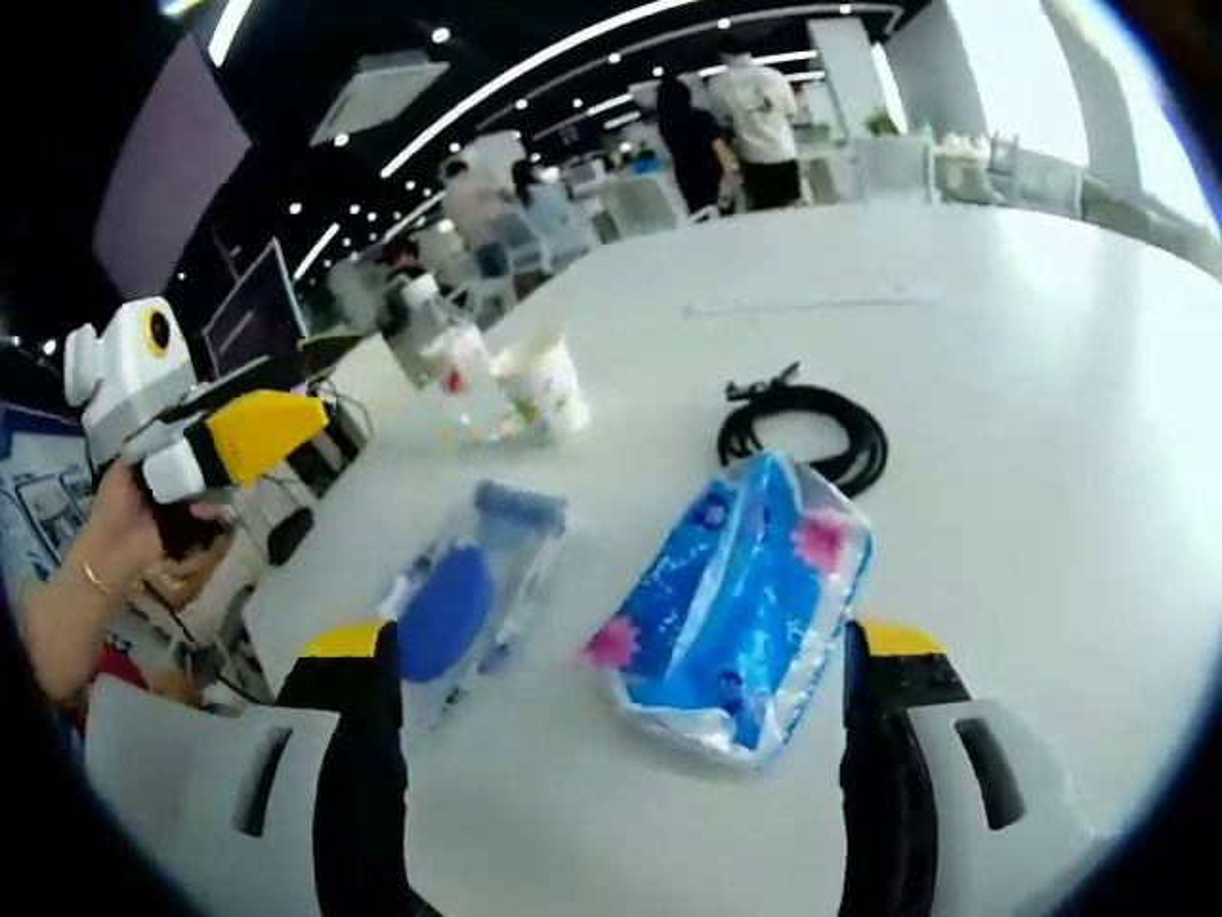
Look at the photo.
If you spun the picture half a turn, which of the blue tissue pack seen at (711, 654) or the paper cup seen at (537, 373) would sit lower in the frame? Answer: the paper cup
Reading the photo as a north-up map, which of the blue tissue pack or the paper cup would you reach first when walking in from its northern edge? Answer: the paper cup
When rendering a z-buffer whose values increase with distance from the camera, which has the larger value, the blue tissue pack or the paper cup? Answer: the paper cup
